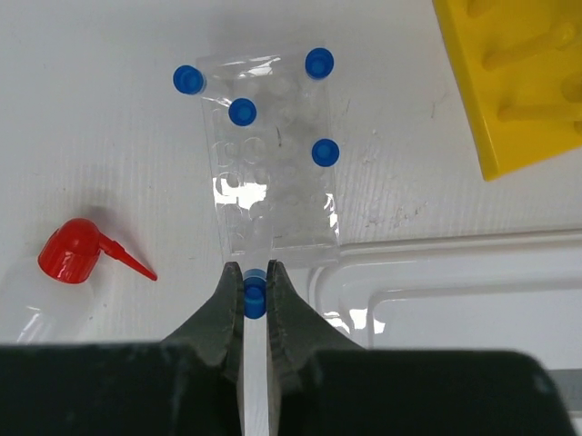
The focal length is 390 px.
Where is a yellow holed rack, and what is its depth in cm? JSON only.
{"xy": [525, 47], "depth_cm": 19.2}
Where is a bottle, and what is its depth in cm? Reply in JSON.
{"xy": [37, 311], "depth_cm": 25.2}
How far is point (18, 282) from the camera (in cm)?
25.9
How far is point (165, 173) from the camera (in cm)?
27.7
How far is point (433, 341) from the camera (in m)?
0.269
